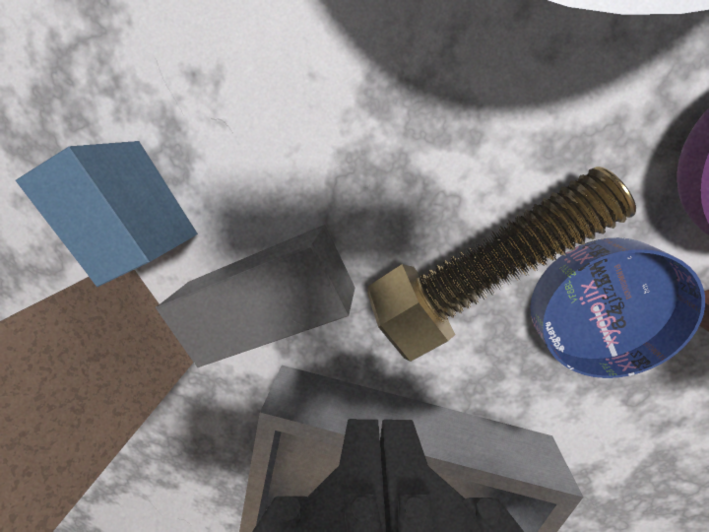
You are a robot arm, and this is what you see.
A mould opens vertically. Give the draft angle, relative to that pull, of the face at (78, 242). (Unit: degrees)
90°.
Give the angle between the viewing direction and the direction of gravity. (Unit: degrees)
23°.
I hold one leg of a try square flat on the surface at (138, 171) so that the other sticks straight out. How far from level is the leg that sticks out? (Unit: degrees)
0°.
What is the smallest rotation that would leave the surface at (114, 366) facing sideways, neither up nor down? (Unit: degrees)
0°.
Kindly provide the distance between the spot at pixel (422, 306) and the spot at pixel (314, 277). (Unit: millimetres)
38 mm.
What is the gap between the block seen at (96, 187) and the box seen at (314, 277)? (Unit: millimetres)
17 mm.
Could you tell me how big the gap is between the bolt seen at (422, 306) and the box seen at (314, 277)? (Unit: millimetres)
8 mm.
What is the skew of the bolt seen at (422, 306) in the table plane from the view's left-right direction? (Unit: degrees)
38°.
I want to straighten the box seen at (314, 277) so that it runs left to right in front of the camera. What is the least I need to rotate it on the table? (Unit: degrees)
24°.
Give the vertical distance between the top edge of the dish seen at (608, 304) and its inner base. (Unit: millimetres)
11 mm.
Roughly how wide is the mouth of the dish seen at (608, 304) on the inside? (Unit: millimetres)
51 mm.
